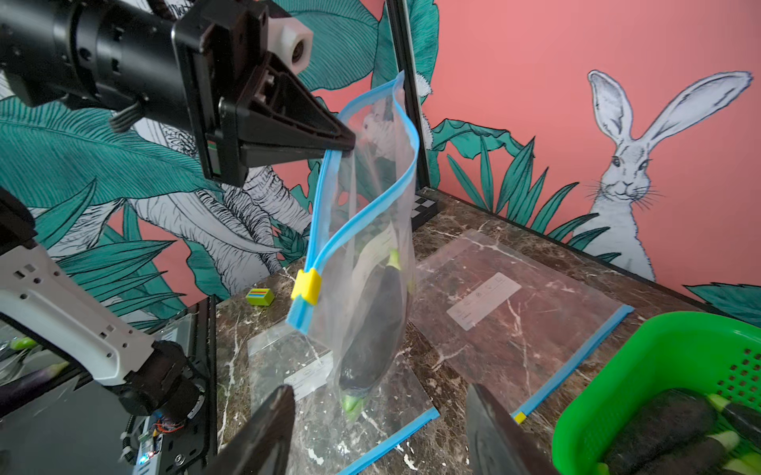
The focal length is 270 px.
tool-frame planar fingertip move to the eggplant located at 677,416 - right by 31.2 cm, down by 18.5 cm
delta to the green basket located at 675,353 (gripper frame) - right by 33.2 cm, down by 14.7 cm, forward by 15.5 cm
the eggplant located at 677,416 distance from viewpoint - 27.6 cm
